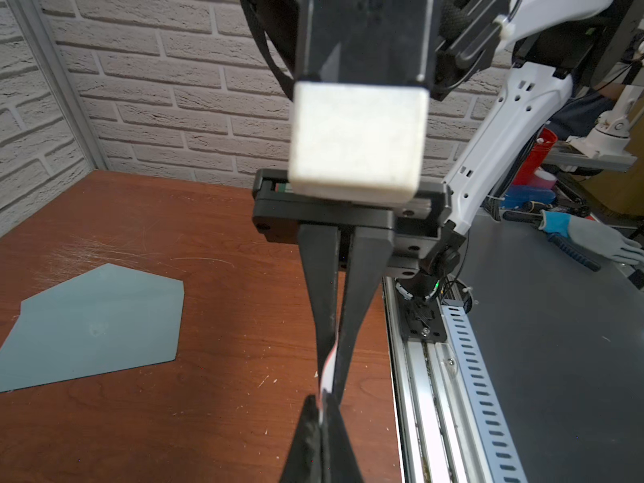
What distance along the pointing axis separates the jaws from the light blue-grey envelope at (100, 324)?
253 millimetres.

Checking alignment with the light blue-grey envelope: does the arm go left or right?
Left.

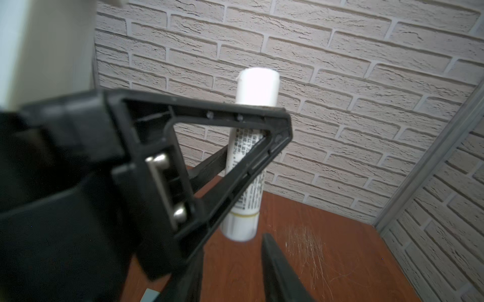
What distance along the pointing axis separates the jaws from the white glue stick?
30 millimetres.

Checking alignment with the white glue stick: does the arm go left or right?
Right.

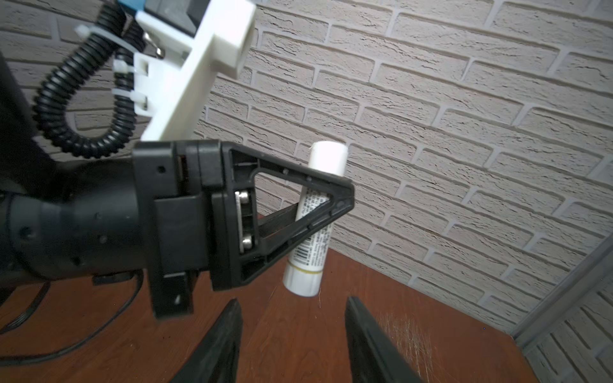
What distance along the pointing axis separates the jaws from the white glue stick?
36 millimetres.

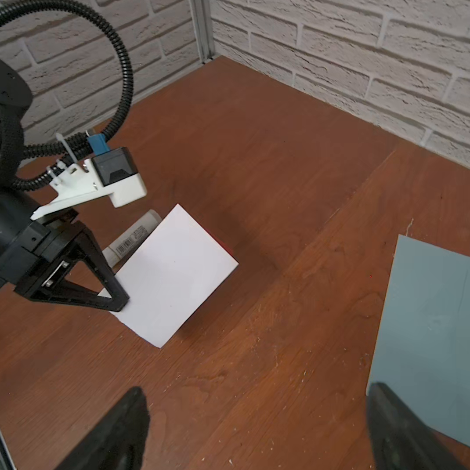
What distance along the pointing axis separates the jaws from the white glue stick?
323 millimetres.

